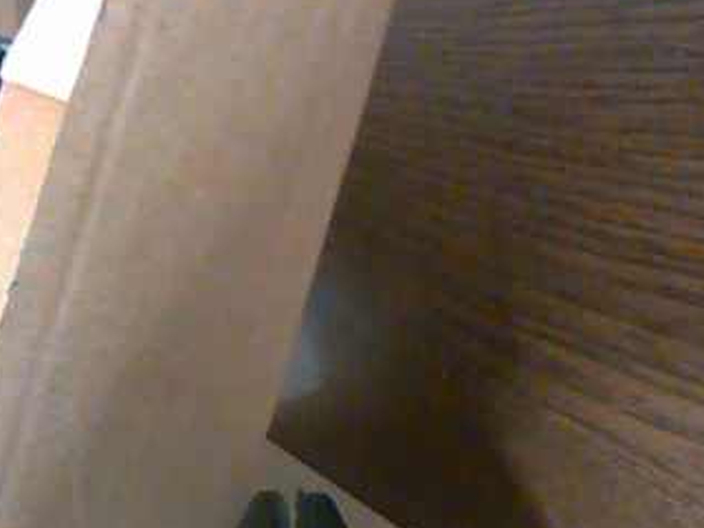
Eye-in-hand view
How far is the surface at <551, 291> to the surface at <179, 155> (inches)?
About 3.6 inches
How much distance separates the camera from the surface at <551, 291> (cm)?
About 15.4 centimetres
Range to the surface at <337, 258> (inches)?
About 9.0 inches
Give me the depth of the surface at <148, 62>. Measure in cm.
About 8.6 centimetres
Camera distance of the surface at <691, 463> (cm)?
About 13.0 centimetres
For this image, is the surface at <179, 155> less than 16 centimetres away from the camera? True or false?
True
